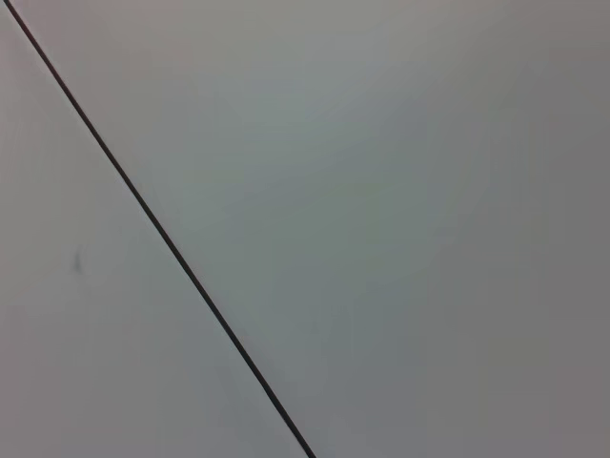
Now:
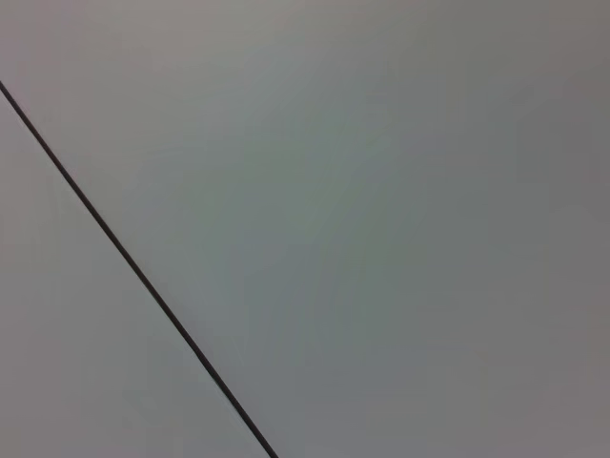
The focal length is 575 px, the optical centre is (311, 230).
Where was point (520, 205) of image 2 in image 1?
[594, 252]
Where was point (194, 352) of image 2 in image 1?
[262, 386]
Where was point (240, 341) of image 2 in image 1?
[307, 377]
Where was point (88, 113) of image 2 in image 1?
[168, 150]
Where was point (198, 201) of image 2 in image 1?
[269, 238]
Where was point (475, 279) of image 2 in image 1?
[546, 326]
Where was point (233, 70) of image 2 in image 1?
[306, 111]
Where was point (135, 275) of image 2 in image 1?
[208, 307]
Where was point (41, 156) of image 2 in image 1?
[124, 190]
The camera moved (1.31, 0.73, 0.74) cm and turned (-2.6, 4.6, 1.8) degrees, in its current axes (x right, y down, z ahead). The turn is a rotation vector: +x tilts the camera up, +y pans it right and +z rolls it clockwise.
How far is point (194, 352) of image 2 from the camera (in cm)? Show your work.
Match in image 1: (262, 386)
Lens distortion: small
Corrected for the turn = (262, 386) rotated by (2.6, -4.6, -1.8) degrees = (220, 362)
Disparity in x = 220 − 194 = 26 px
Pixels from centre = 220 − 311 = -91 px
Depth = (focal length × move right − pixels from centre × move ahead) / disparity = (575 × 1.31 − (-91) × 0.74) / 26 = (753.25 − (-67.34)) / 26 = 820.59 / 26 = 31.6 cm
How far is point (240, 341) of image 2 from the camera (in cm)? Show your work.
Match in image 1: (307, 377)
Lens distortion: small
Corrected for the turn = (307, 377) rotated by (2.6, -4.6, -1.8) degrees = (265, 351)
Disparity in x = 265 − 240 = 25 px
Pixels from centre = 265 − 311 = -46 px
Depth = (focal length × move right − pixels from centre × move ahead) / disparity = (575 × 1.31 − (-46) × 0.74) / 25 = (753.25 − (-34.04)) / 25 = 787.29 / 25 = 31.5 cm
